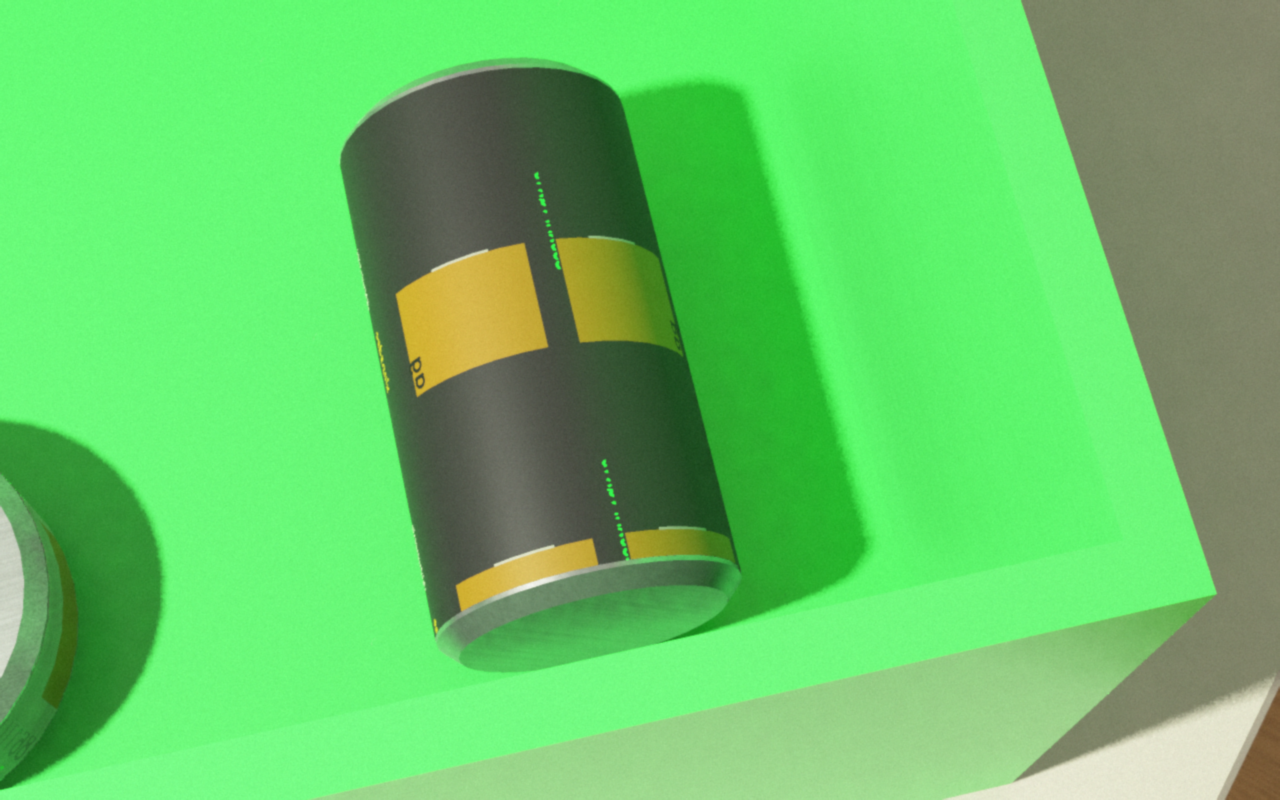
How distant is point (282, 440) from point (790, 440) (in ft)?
0.390

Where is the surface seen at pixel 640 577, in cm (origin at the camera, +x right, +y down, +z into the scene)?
(0.0, 3.5, 41.5)

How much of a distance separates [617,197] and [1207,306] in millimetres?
154

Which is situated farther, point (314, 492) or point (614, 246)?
point (314, 492)

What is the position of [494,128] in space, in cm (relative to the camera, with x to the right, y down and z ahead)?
(-3.1, -5.8, 44.4)

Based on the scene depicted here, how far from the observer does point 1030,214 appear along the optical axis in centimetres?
32.7

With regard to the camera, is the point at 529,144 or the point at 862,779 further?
the point at 529,144

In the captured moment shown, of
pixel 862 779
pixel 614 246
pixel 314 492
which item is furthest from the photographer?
pixel 314 492

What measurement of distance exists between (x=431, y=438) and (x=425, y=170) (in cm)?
5.8

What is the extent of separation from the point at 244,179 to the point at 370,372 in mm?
60

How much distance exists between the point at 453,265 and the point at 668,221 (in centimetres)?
8.8

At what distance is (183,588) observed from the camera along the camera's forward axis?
477mm

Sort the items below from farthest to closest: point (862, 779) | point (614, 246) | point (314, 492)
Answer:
point (314, 492)
point (614, 246)
point (862, 779)

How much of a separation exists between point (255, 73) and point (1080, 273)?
264 millimetres

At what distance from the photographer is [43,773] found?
0.463 m

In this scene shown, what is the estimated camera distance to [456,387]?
1.409 ft

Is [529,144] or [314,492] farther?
[314,492]

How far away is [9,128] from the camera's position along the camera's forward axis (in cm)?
51.6

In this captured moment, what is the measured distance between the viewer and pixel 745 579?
1.572 ft

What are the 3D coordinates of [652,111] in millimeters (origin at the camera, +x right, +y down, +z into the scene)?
(3, -72, 519)

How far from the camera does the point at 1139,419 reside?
1.037 feet

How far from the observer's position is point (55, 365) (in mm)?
495

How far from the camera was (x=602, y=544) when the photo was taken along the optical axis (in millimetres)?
413
